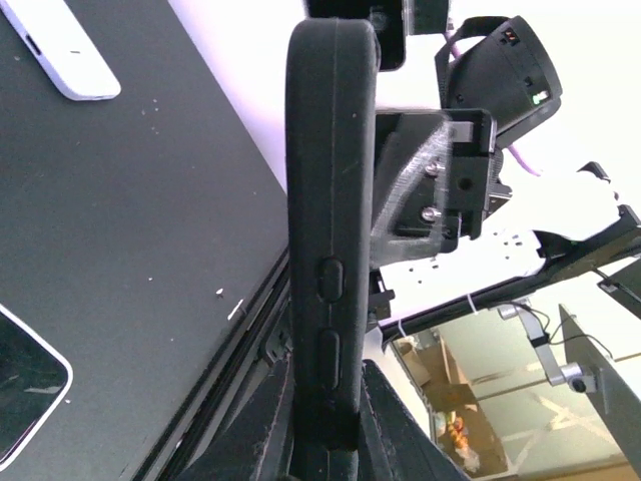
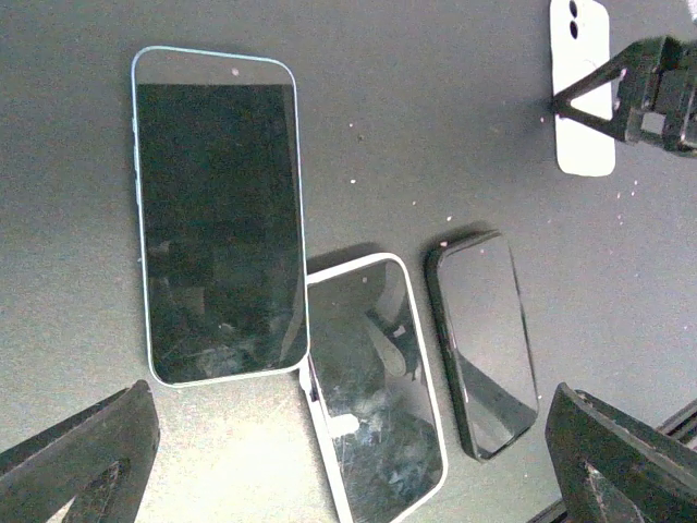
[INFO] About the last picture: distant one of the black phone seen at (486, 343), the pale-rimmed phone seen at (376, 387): the black phone
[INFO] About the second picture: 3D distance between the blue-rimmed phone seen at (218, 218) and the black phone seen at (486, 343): 20.0 centimeters
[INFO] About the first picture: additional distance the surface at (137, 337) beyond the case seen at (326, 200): 27.2 centimeters
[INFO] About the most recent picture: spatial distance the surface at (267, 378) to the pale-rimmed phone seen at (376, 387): 6.3 centimeters
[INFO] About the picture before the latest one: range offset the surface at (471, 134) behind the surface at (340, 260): 12.6 centimeters
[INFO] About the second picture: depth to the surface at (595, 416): 7.7 centimeters
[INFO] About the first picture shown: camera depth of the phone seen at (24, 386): 23.4 centimeters
